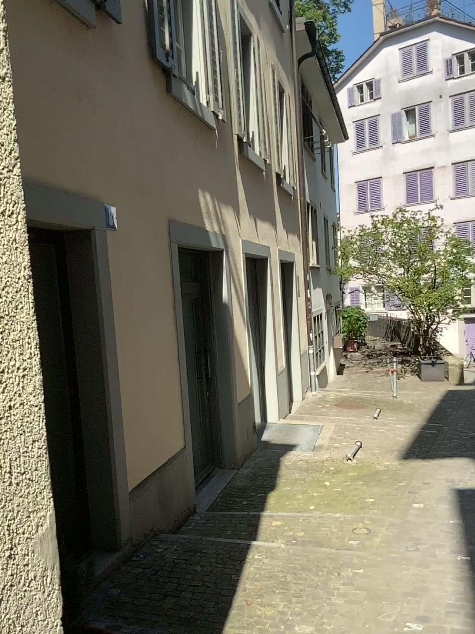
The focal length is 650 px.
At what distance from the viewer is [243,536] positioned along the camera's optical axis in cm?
469

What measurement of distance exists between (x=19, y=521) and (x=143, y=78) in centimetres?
443

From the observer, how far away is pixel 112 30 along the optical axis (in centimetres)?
448

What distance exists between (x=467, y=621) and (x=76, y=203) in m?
3.09

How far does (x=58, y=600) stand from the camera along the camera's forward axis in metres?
1.34

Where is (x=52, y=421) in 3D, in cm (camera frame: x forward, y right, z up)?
(401, -116, -65)

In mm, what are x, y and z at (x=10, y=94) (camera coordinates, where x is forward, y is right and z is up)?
(1292, -449, 438)

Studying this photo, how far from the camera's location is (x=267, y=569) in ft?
13.1

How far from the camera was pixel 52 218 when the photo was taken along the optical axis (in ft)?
12.0

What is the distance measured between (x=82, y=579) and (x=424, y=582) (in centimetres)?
237

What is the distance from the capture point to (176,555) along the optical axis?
428 centimetres

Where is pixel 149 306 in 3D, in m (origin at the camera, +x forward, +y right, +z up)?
(4.92, -0.67, 0.08)

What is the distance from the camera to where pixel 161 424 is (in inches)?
195

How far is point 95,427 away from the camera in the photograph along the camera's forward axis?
4035 mm

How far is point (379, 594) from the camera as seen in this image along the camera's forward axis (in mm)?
3608

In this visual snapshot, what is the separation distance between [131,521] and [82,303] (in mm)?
1477
